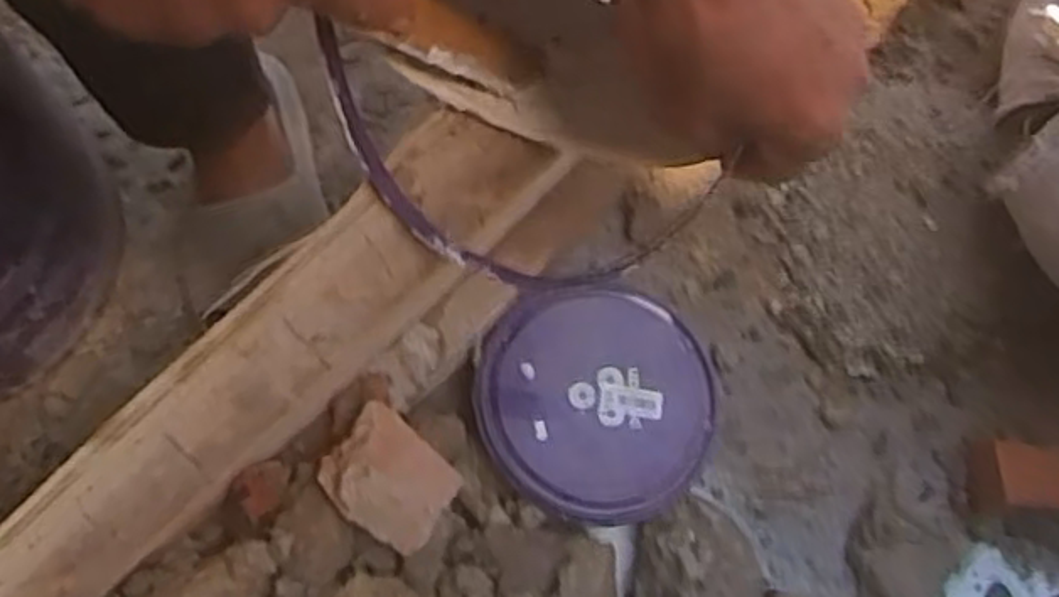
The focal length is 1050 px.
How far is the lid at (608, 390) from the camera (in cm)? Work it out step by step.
Endpoints: (471, 401), (714, 401)
Actual span ≈ 17.5 cm
Span in pixels = 714 - 471 = 243 px
Depth = focal length × actual span / span in pixels = 1050 × 17.5 / 243 = 75.6 cm
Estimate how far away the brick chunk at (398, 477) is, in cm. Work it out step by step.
Endpoints: (323, 457), (428, 539)
Actual span ≈ 8.4 cm
Span in pixels = √((428 - 323)² + (539 - 457)²) = 133 px
Depth = focal length × actual span / span in pixels = 1050 × 8.4 / 133 = 66.3 cm
